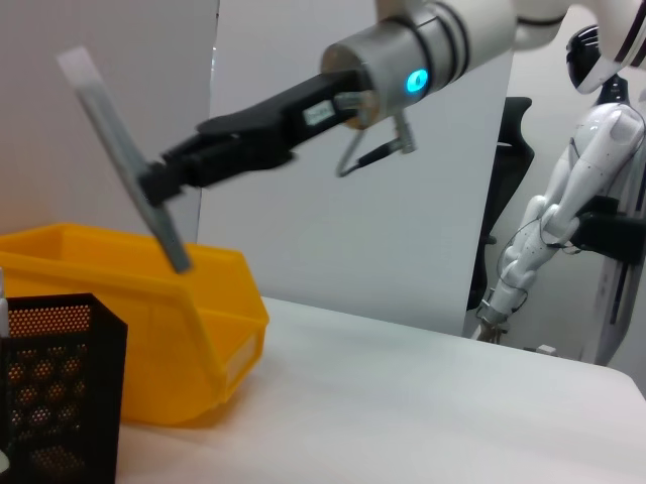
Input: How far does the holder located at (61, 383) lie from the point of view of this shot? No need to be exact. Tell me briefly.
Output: The holder located at (61, 383) is at a depth of 361 mm.
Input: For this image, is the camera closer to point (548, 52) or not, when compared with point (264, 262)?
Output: no
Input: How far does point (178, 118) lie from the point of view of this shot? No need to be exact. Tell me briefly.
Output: The z-distance from the camera to point (178, 118) is 798 mm.
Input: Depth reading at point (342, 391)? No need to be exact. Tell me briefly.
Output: Measured from the camera, point (342, 391) is 592 mm away.
